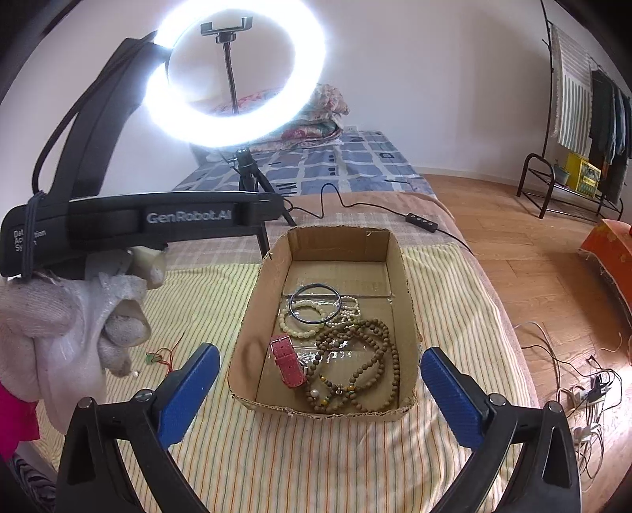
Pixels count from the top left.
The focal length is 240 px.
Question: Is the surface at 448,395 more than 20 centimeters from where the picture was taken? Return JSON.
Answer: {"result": false}

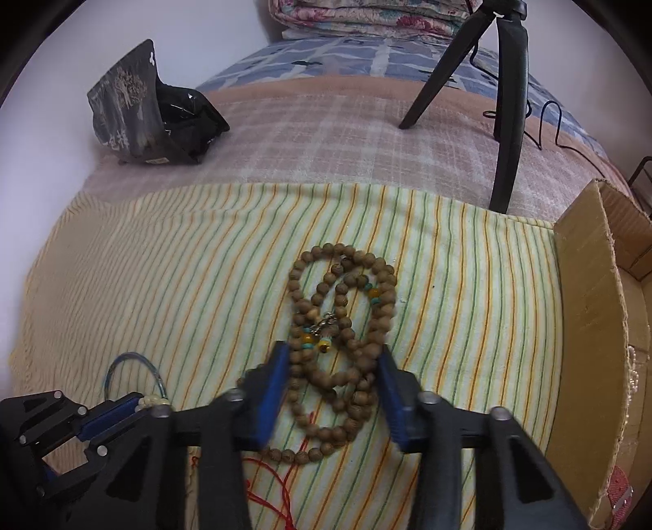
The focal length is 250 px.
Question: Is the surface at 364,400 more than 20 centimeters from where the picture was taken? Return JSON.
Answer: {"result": false}

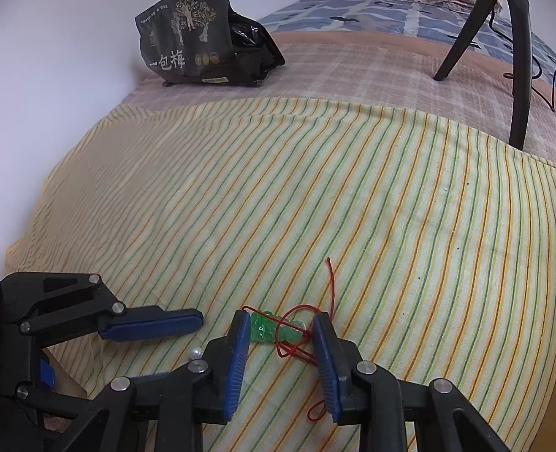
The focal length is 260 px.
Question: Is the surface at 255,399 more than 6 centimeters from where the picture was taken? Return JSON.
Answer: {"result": true}

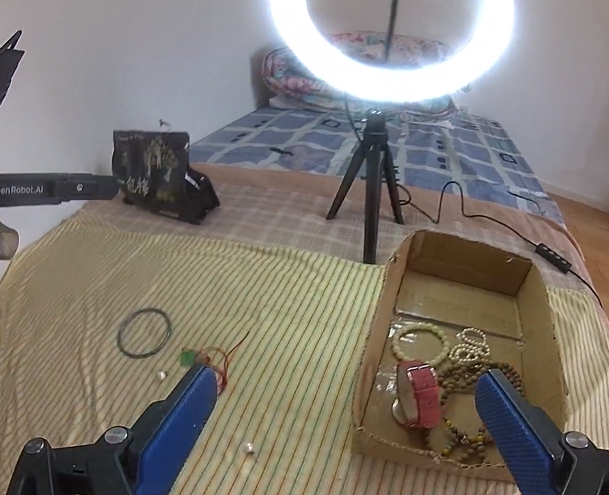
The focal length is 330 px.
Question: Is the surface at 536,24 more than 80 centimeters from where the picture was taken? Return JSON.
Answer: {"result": true}

